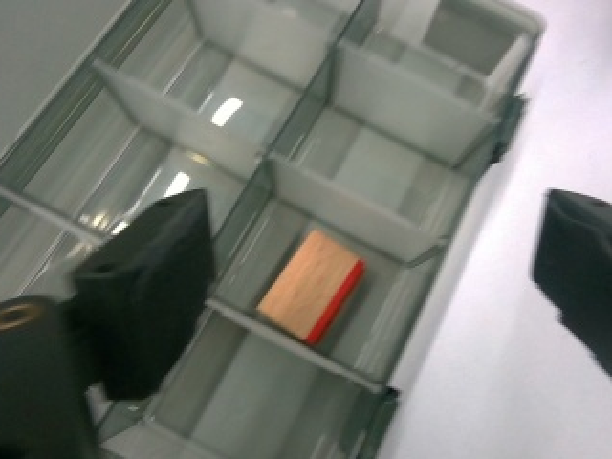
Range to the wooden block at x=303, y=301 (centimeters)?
14.7 cm.
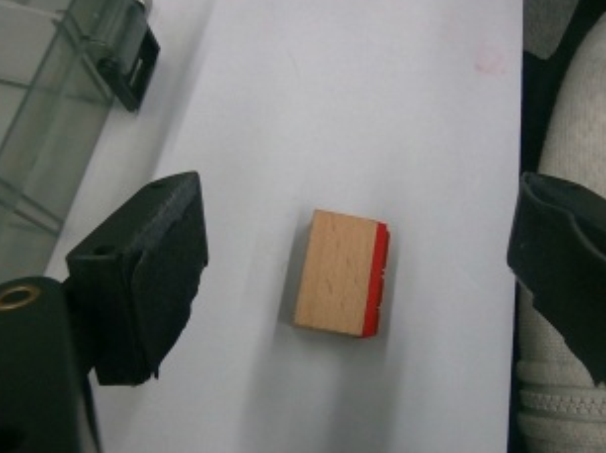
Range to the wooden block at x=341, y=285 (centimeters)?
12.8 cm.
